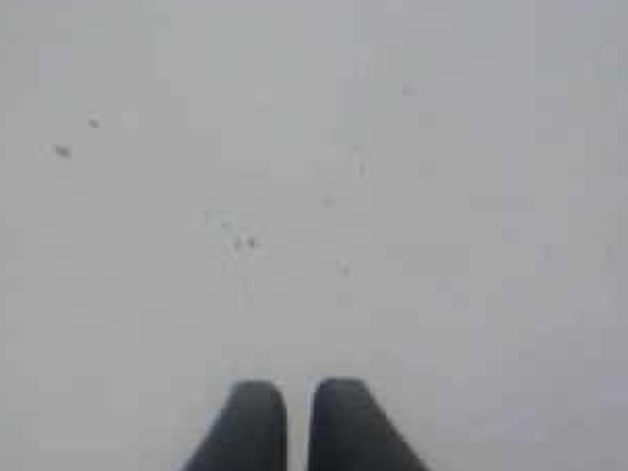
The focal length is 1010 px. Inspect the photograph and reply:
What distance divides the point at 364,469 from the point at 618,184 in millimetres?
707

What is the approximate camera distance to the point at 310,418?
0.355 ft

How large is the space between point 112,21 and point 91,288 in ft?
0.585

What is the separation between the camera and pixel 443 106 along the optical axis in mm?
720

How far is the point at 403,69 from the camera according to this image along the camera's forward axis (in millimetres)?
708

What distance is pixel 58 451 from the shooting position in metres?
0.705

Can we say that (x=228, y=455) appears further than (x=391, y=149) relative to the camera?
No

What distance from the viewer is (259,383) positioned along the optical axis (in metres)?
0.731

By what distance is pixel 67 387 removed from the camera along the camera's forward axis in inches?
27.47

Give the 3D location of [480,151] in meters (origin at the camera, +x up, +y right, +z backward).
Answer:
(0.060, 0.120, -0.733)

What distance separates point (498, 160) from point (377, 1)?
0.146m

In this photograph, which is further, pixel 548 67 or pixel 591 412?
pixel 591 412

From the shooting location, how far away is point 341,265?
729mm

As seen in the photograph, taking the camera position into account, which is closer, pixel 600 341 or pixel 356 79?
pixel 356 79

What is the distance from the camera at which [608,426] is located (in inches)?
31.65

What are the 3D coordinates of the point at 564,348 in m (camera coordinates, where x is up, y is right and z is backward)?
(-0.086, 0.191, -0.781)

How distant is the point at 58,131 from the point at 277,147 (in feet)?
0.482

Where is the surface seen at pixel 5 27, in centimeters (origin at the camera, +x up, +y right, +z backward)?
(13.0, -19.4, -63.8)

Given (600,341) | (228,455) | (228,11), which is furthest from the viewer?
(600,341)

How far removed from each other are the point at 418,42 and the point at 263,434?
63.0 cm

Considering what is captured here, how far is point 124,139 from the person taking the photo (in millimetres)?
673

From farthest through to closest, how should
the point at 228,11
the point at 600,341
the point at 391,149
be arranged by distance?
1. the point at 600,341
2. the point at 391,149
3. the point at 228,11

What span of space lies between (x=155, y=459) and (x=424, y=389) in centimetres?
20.4
